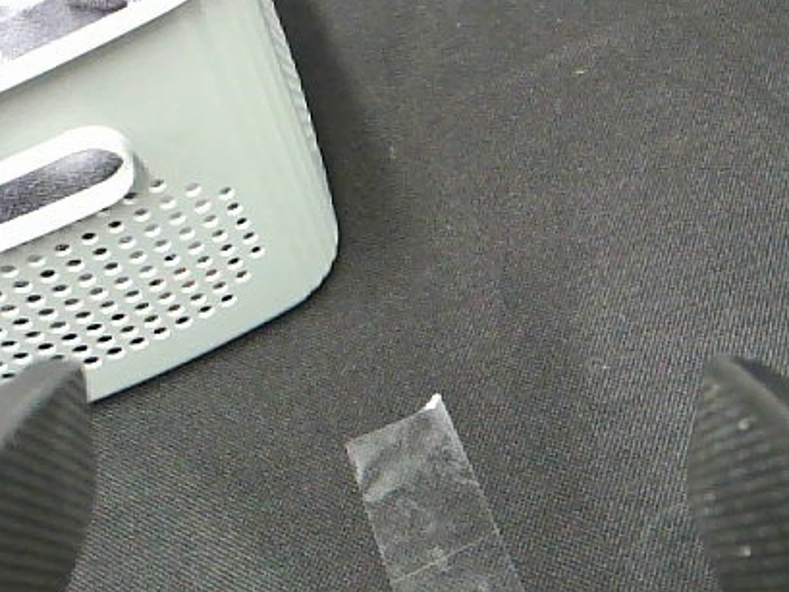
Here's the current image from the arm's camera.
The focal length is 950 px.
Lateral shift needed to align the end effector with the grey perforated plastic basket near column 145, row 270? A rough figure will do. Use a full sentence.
Measured left/right from the fingertips, the grey perforated plastic basket near column 145, row 270 sits 9 cm left.
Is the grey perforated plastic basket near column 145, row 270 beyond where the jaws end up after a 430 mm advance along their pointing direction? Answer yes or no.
no
